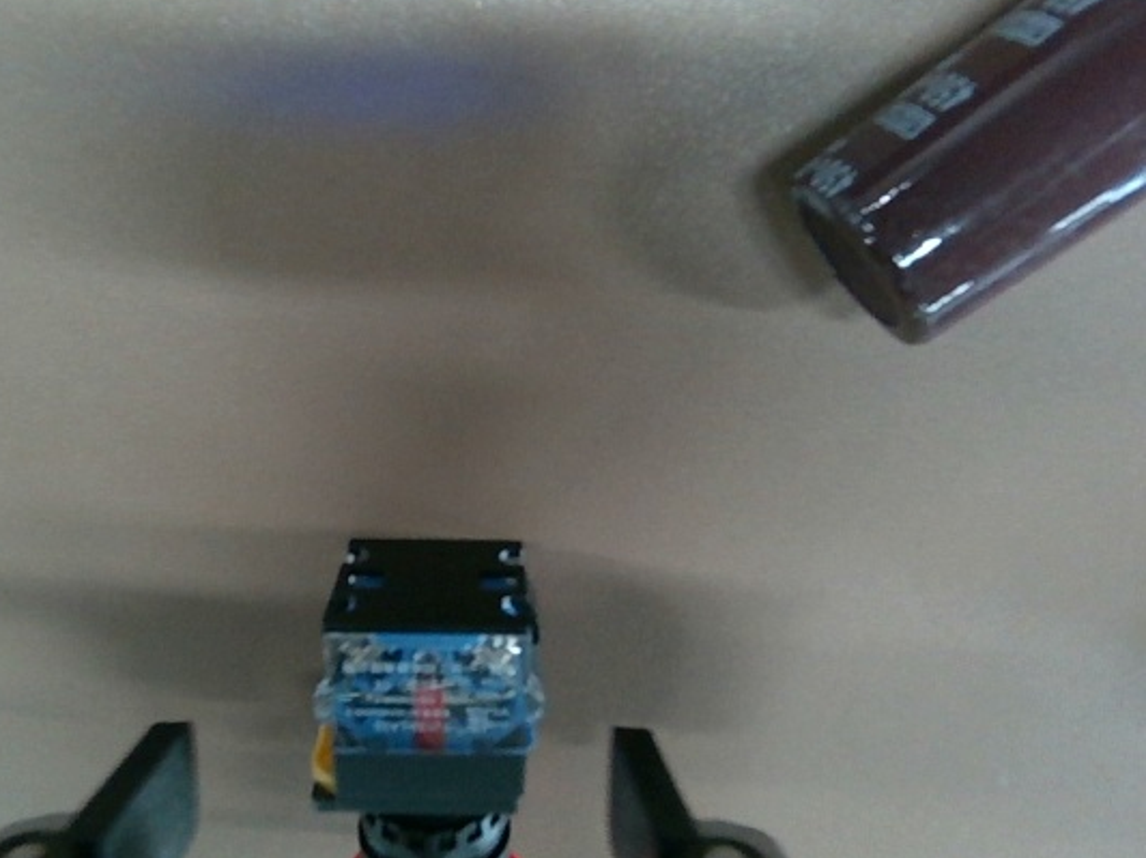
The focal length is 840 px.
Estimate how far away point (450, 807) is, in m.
0.143
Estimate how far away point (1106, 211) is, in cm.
10.2
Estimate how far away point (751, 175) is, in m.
0.124
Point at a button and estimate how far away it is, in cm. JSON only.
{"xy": [426, 717], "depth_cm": 13.5}
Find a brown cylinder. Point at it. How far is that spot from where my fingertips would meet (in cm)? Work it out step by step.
Where the fingertips would meet: pixel (408, 755), depth ≈ 16.4 cm
Brown cylinder: pixel (975, 173), depth ≈ 10.1 cm
Forward = object depth − fingertip depth = 10.1 − 16.4 = -6.3 cm
Right of the fingertips ≈ 7.3 cm
Down from the fingertips ≈ -9.4 cm
Distance = √(forward² + right² + down²) = √((-6.3)² + 7.3² + (-9.4)²) = 13.5 cm
